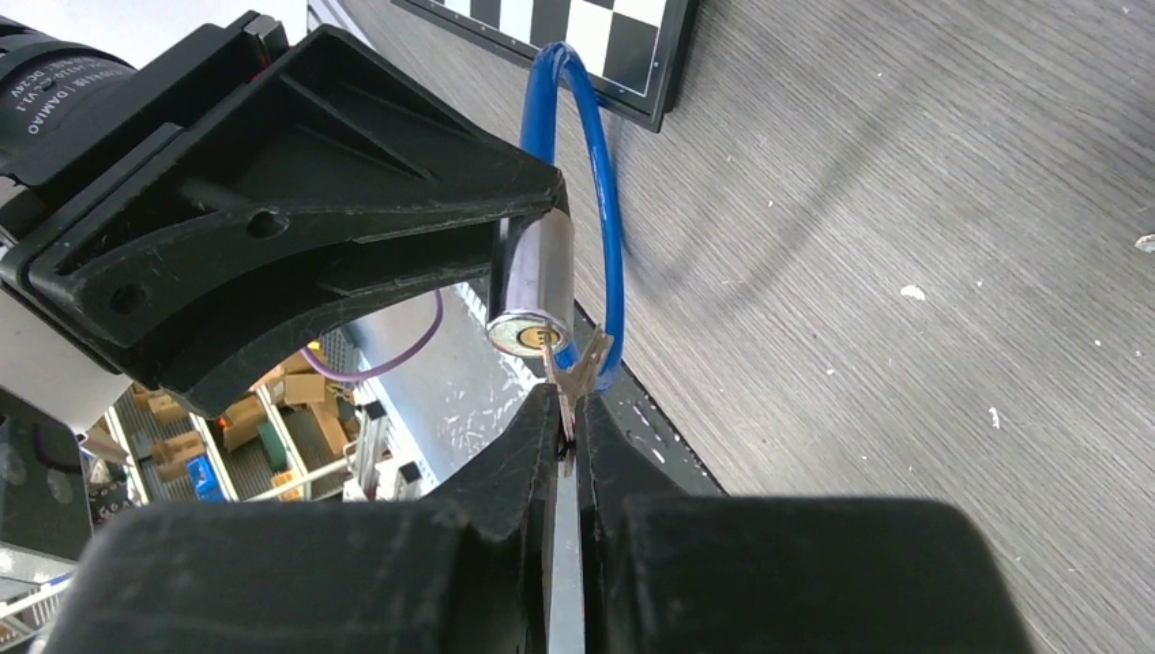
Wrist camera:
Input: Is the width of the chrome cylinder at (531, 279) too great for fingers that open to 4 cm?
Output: no
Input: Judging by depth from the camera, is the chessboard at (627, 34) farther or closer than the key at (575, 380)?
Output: farther
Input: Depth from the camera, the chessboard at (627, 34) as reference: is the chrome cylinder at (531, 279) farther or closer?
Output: closer
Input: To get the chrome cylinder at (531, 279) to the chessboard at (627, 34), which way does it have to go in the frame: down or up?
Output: up
